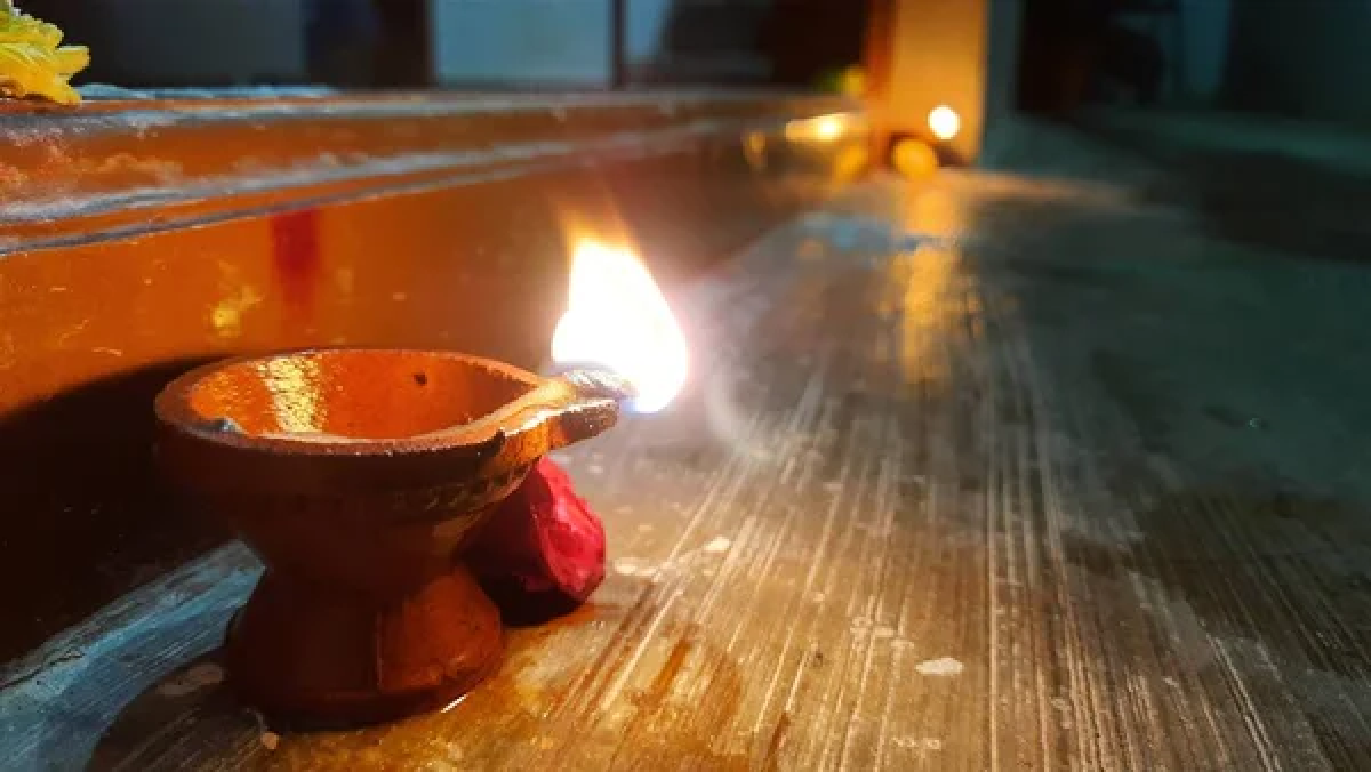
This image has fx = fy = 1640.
| grip width for the clay oil lamp at <366, 510> | 56 millimetres |
